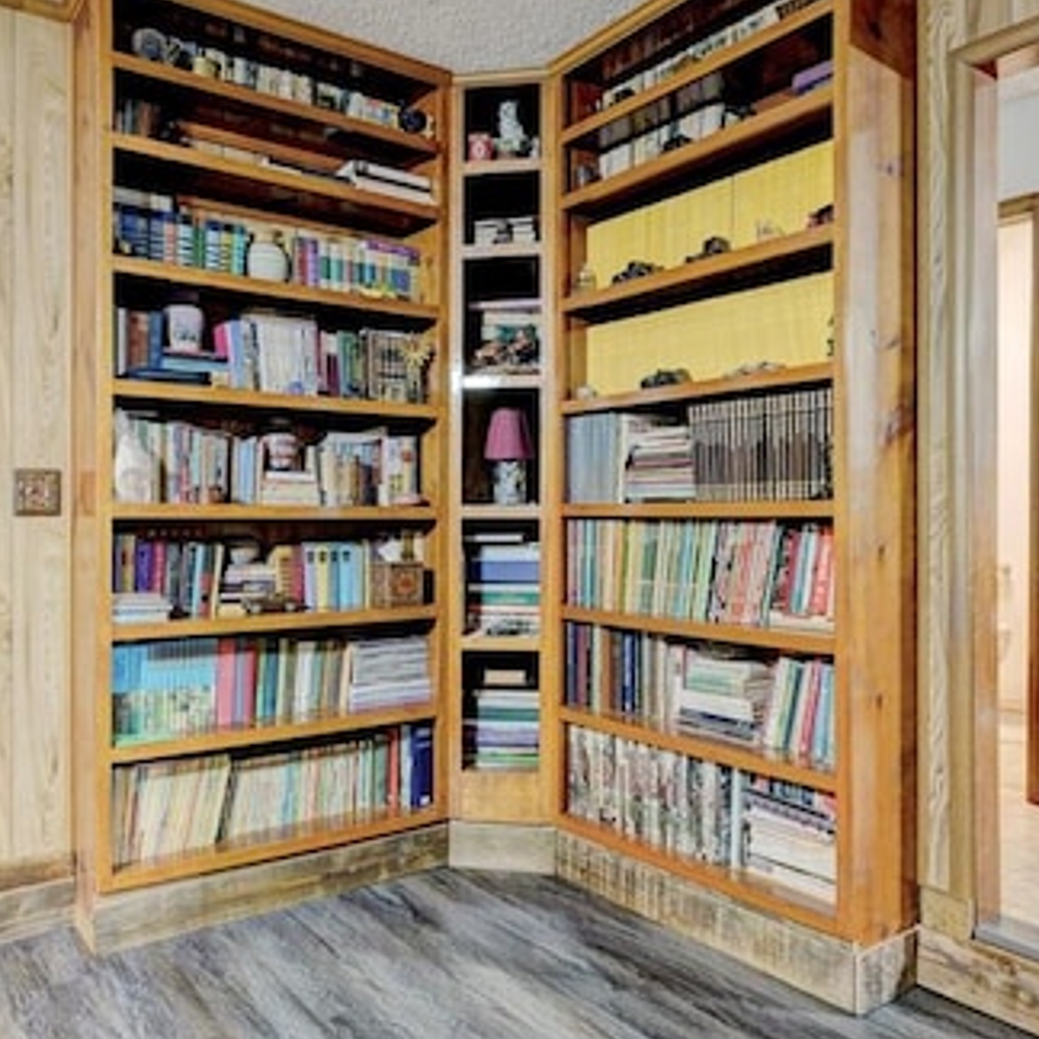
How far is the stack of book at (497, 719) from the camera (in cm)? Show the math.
Opposite edges: (509, 652), (508, 770)
True size ≈ 39.3 cm
Apparent size = √((509 − 508)² + (770 − 652)²) = 118 px
Focal length ≈ 950 px
Depth = focal length × true size / apparent size = 950 × 39.3 / 118 = 316.4 cm
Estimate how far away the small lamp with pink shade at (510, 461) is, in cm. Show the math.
Opposite edges: (507, 405), (507, 505)
True size ≈ 32.9 cm
Apparent size = 505 − 405 = 100 px
Depth = focal length × true size / apparent size = 950 × 32.9 / 100 = 312.6 cm
